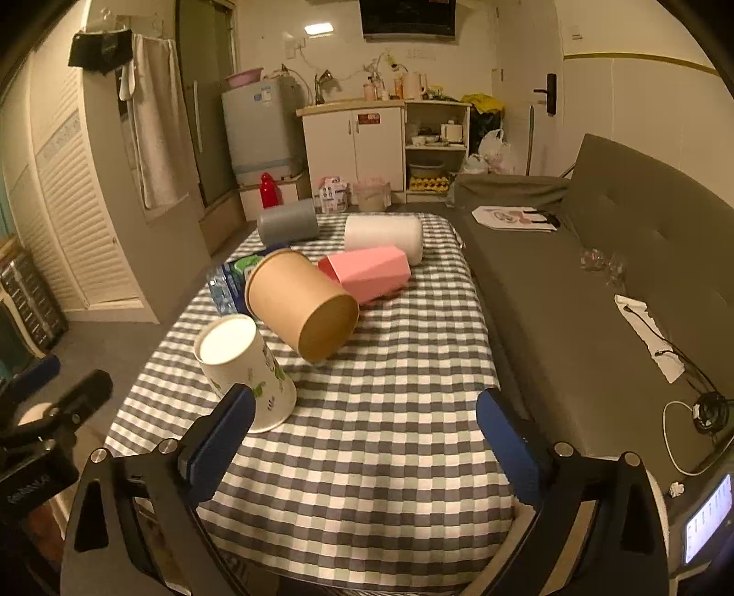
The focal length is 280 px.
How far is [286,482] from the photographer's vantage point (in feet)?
0.58

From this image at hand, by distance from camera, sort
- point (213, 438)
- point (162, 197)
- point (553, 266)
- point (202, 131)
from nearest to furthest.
1. point (213, 438)
2. point (553, 266)
3. point (162, 197)
4. point (202, 131)

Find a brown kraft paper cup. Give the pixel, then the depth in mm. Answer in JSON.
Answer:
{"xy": [298, 307], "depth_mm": 232}

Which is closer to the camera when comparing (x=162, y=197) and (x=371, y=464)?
(x=371, y=464)

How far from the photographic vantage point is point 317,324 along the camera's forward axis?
9.41 inches

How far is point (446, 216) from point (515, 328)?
1341 mm

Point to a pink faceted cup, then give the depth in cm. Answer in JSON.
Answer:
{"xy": [367, 273], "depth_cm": 30.2}

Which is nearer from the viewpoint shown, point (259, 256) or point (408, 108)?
point (259, 256)

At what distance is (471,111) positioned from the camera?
1.62m

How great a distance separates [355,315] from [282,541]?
0.21 m

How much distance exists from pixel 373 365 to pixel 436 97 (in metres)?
2.20

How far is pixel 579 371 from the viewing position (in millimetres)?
454

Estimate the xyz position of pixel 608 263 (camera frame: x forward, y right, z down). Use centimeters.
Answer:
(67.7, 79.9, -14.6)

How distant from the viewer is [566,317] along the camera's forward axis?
0.57 m

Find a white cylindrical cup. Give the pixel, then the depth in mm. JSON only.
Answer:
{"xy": [386, 234], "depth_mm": 357}

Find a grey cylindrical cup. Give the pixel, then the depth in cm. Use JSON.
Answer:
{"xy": [287, 227], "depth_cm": 45.1}

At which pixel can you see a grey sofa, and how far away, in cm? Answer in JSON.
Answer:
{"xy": [550, 328], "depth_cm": 55.4}

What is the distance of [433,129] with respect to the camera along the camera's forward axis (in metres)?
1.84

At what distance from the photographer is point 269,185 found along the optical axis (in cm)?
176.5

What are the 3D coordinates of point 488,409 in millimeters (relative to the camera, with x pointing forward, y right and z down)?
(94, 46, 38)

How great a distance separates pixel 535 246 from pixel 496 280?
0.27 meters

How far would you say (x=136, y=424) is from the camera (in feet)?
0.67
